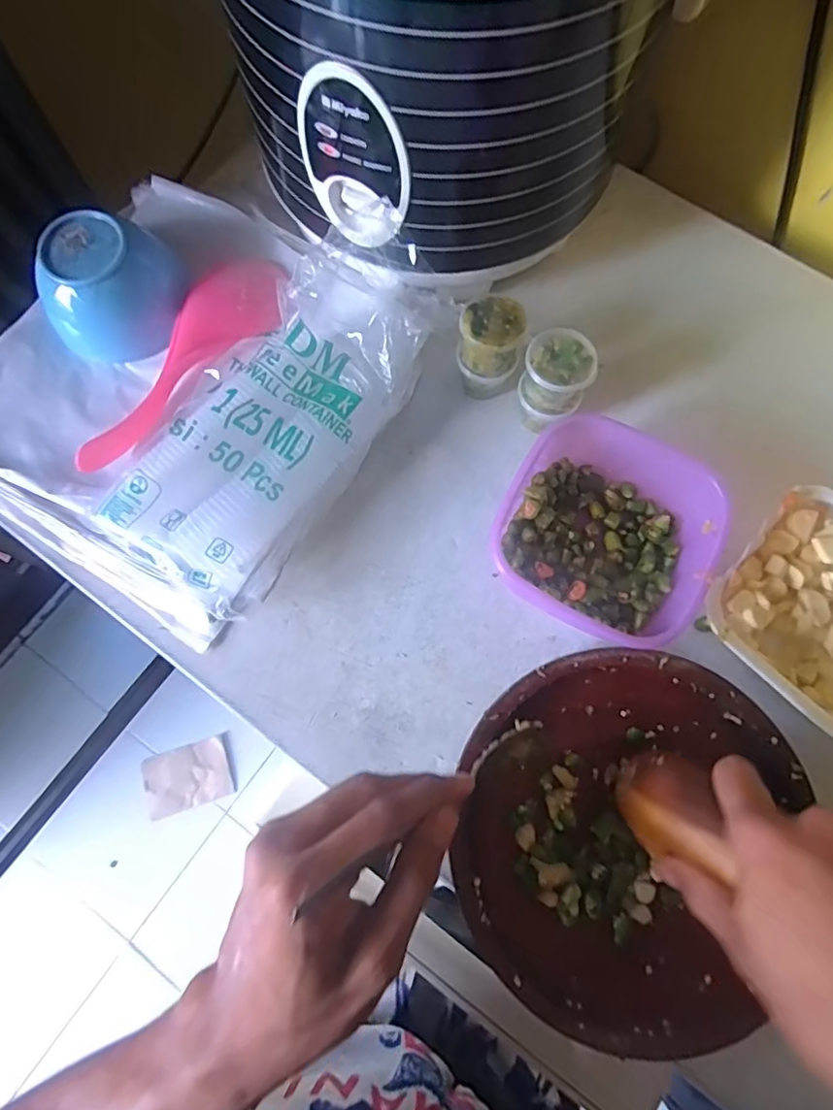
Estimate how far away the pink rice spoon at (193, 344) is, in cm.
37.6
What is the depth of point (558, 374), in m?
0.344
